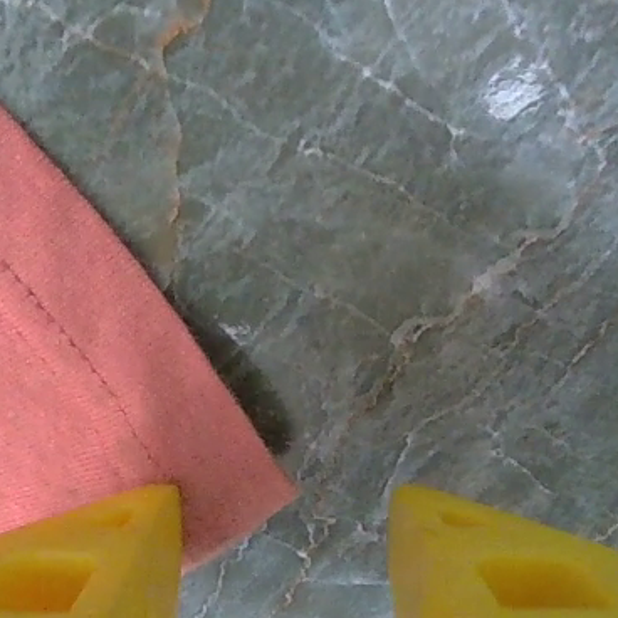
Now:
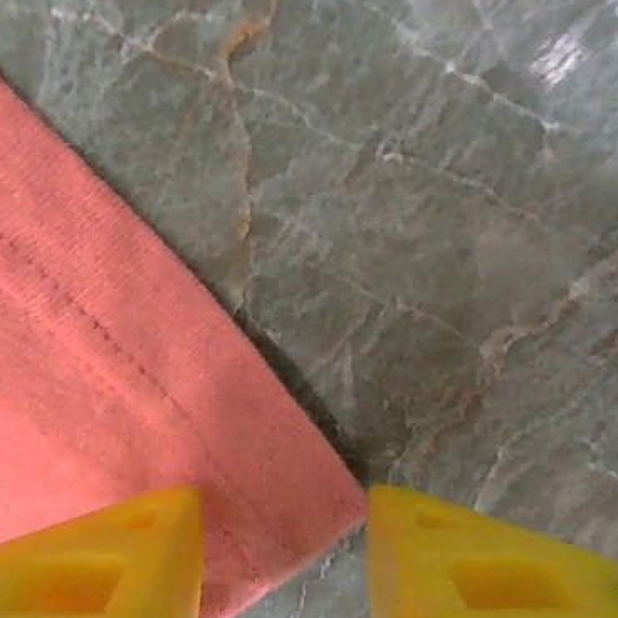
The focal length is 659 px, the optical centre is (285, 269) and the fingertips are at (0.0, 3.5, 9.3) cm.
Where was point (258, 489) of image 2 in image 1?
[185, 471]
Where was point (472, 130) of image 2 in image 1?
[386, 131]
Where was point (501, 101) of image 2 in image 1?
[412, 106]
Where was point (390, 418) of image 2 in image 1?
[307, 402]
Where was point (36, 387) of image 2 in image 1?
out of view
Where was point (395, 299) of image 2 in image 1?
[313, 287]
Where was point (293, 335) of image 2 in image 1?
[216, 316]
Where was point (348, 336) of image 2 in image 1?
[268, 320]
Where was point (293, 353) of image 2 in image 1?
[215, 334]
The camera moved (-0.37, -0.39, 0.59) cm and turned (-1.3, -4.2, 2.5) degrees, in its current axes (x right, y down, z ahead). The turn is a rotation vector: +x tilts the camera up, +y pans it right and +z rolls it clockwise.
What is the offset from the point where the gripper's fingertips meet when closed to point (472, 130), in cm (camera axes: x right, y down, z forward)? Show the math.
Same point in image 1: (386, 131)
Lens distortion: small
Corrected for the turn = (386, 131) rotated by (1.3, 4.2, -2.5) degrees = (430, 108)
Disparity in x = 430 − 472 = -42 px
Pixels from centre = 430 − 285 = 145 px
Depth = (focal length × move right − pixels from centre × move ahead) / disparity = (659 × (-0.37) − 145 × 0.59) / (-42) = (-243.83 − 85.55) / (-42) = -329.38 / (-42) = 7.8 cm
Right of the camera = (x − centre x) × depth / focal length = (472 − 285) × 7.8 / 659 = 2.2 cm
Down from the camera = (y − centre y) × depth / focal length = (130 − 269) × 7.8 / 659 = -1.6 cm
Offset = (right, down, depth) − fingertips = (2.2, -1.6, 7.8) − (0.0, 3.5, 9.3) = (2.2, -5.1, -1.5) cm
Between the fingers? no
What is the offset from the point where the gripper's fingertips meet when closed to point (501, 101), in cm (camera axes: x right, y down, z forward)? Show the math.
Same point in image 1: (412, 106)
Lens distortion: small
Corrected for the turn = (412, 106) rotated by (1.3, 4.2, -2.5) degrees = (456, 81)
Disparity in x = 456 − 501 = -45 px
Pixels from centre = 456 − 285 = 171 px
Depth = (focal length × move right − pixels from centre × move ahead) / disparity = (659 × (-0.37) − 171 × 0.59) / (-45) = (-243.83 − 100.89) / (-45) = -344.72 / (-45) = 7.7 cm
Right of the camera = (x − centre x) × depth / focal length = (501 − 285) × 7.7 / 659 = 2.5 cm
Down from the camera = (y − centre y) × depth / focal length = (101 − 269) × 7.7 / 659 = -2.0 cm
Offset = (right, down, depth) − fingertips = (2.5, -2.0, 7.7) − (0.0, 3.5, 9.3) = (2.5, -5.5, -1.6) cm
Between the fingers? no
